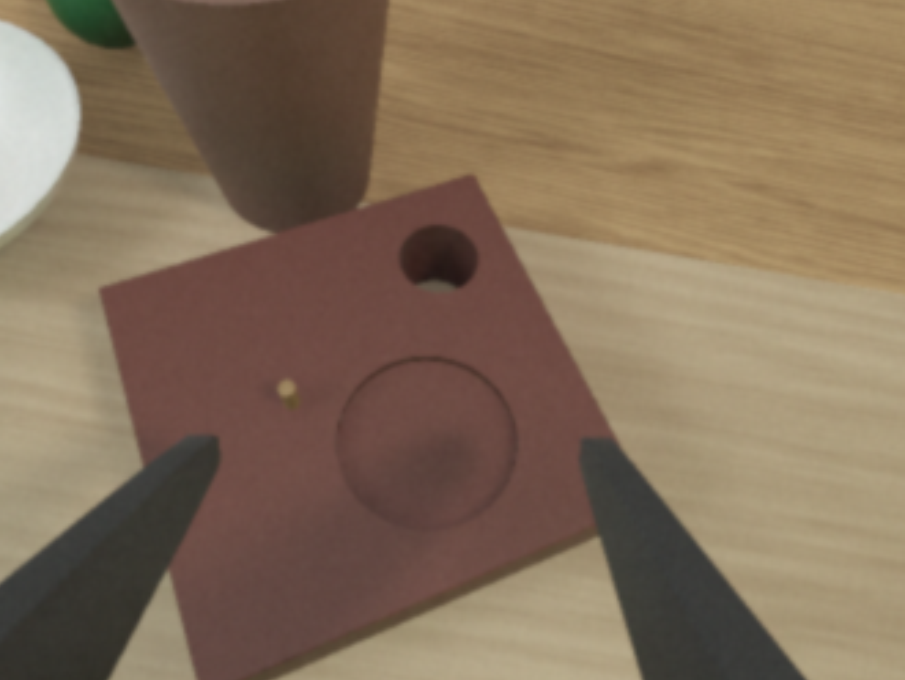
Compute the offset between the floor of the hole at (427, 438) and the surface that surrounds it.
~3 mm
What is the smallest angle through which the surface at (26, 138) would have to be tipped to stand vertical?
~57°
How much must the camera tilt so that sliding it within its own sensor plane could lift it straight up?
~64°
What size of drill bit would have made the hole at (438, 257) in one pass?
~23 mm
